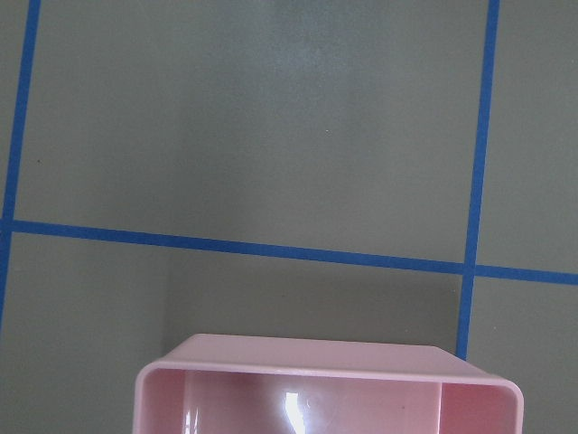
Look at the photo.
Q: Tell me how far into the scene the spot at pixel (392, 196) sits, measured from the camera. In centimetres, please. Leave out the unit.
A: 36.9
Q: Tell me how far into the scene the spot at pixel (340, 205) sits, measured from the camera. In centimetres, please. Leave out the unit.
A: 36.8
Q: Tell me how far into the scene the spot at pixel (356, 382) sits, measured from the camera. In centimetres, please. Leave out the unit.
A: 36.4
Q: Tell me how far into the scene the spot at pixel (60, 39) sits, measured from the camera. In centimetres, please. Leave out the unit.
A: 36.2
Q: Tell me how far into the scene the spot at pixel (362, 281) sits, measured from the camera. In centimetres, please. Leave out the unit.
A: 36.7
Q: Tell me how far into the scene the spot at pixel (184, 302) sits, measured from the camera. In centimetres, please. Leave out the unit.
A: 36.3
